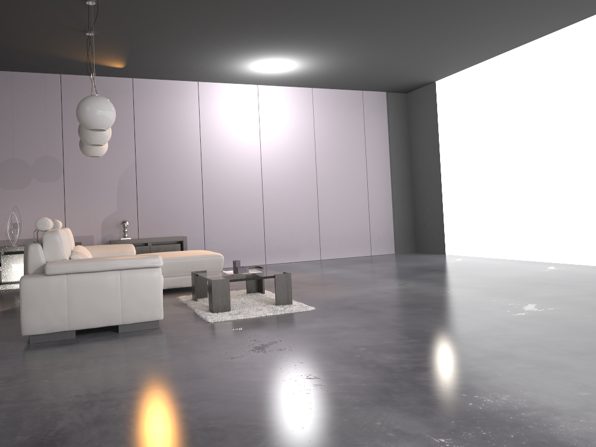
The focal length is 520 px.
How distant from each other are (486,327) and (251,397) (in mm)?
1771

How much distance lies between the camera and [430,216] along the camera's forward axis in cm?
921

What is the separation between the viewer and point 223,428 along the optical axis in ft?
6.27

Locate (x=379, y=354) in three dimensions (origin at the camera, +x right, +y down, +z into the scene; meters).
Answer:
(0.44, 0.85, 2.80)

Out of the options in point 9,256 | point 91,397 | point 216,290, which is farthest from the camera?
point 9,256

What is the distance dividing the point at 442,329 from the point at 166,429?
1.98 meters

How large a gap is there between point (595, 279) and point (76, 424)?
4944 mm

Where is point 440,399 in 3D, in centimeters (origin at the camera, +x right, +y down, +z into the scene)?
(58, 82, 209)

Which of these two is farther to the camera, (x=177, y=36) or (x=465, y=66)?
(x=465, y=66)

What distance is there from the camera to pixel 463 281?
17.8ft

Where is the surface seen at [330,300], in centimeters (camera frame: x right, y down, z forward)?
(30, 92, 465)

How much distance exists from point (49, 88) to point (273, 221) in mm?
3918

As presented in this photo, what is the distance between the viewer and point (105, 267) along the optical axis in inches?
143

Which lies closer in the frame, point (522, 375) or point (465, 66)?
point (522, 375)

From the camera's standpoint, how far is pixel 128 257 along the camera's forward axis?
3.73 m

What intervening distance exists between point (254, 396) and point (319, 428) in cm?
46

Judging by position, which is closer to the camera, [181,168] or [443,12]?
[443,12]

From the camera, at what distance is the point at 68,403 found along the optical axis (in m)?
2.27

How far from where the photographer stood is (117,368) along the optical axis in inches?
110

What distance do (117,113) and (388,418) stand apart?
6913 mm

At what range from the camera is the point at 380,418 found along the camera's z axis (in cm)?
193

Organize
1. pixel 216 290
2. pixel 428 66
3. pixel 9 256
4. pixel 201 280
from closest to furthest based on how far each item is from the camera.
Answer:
pixel 216 290, pixel 201 280, pixel 9 256, pixel 428 66

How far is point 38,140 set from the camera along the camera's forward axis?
7338 mm
